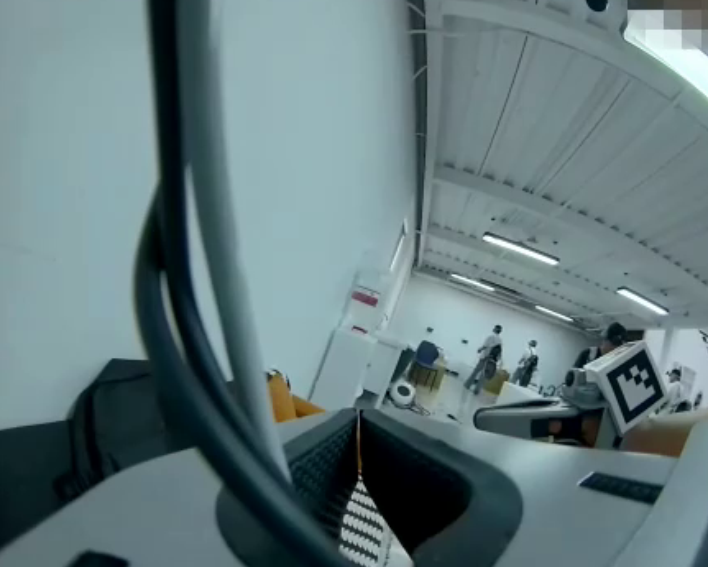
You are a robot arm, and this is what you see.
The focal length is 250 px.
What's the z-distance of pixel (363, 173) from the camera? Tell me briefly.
1.28 m or so.

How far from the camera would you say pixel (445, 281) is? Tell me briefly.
Approximately 4.29 m.

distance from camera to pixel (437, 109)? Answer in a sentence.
It's 1.64 m away.

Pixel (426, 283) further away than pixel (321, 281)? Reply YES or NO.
YES

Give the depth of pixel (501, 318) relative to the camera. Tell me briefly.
4.11 m from the camera.

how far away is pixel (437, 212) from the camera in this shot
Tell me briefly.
Somewhere near 3.83 m.

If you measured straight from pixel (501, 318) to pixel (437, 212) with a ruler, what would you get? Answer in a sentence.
That's roughly 2.24 m.

